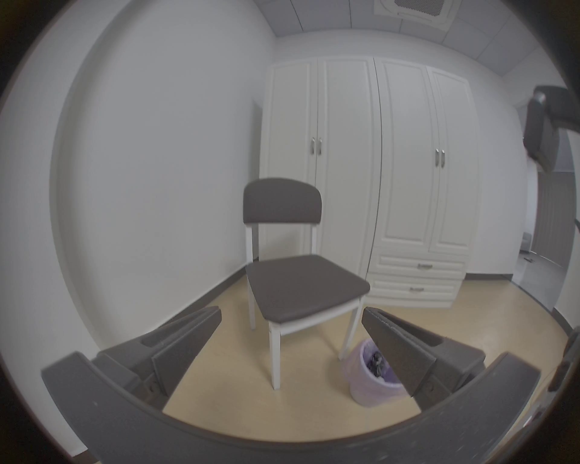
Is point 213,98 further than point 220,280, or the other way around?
point 220,280

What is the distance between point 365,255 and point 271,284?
0.716 meters

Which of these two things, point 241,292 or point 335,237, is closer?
point 335,237

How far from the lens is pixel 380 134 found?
0.766 m

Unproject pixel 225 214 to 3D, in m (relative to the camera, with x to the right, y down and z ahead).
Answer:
(-0.462, -0.127, 1.072)

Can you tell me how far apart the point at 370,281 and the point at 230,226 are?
3.578 feet

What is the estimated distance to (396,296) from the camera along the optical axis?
3.078 feet

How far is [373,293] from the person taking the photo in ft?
3.240

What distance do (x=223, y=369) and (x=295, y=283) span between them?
0.534 meters

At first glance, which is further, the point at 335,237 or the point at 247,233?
the point at 335,237

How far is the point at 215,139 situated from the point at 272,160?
0.401 metres

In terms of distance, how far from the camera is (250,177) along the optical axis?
132.3cm

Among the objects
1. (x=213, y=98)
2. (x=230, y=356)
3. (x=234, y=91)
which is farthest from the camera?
(x=234, y=91)

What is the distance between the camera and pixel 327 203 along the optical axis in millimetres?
960

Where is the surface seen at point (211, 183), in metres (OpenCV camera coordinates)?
(-0.493, -0.306, 0.897)

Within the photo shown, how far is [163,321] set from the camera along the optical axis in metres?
0.608

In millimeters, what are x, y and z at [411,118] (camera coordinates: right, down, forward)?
(755, -704, 673)

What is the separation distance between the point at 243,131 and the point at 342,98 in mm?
789

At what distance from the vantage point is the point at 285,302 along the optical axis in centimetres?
40.7

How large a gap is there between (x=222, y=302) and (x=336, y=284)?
859mm

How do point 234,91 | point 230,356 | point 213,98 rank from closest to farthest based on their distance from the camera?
point 230,356 < point 213,98 < point 234,91

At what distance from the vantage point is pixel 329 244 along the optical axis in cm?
101.2

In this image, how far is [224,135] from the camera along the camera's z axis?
91.9cm
